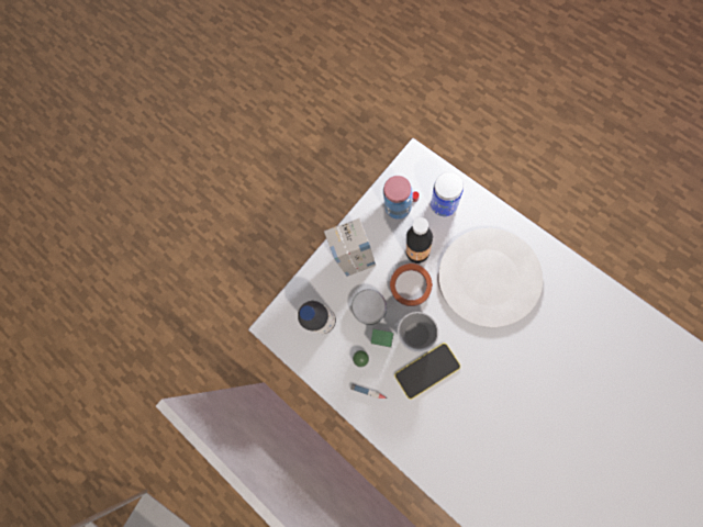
Operator: How far is the cup at x=417, y=332 from where the picture was taken (cm)? Return JSON.
Robot: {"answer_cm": 107.2}
Operator: In terms of depth, which comes first from the camera: the surface at x=231, y=43 or the block at x=381, y=338? Return JSON.
Robot: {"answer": "block at x=381, y=338"}
Operator: Tell me the distance from the viewpoint to the box at x=350, y=247. Measure in cm. Return JSON.
Robot: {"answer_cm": 92.2}
Operator: I'd like the distance from the camera to the phone at x=427, y=370. Measure in cm. Return JSON.
Robot: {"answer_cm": 104.7}
Operator: Depth reading at the surface at x=394, y=180 (cm)? Return JSON.
Robot: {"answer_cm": 102.4}
Operator: What's the camera depth reading for the surface at x=305, y=239 (cm)? Return JSON.
Robot: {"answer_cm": 182.3}
Operator: Camera-to-surface at x=672, y=67 range (cm)? Return JSON.
Robot: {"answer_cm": 179.1}
Operator: What's the range from the camera to the surface at x=489, y=278 (cm)? Return JSON.
Robot: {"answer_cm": 107.9}
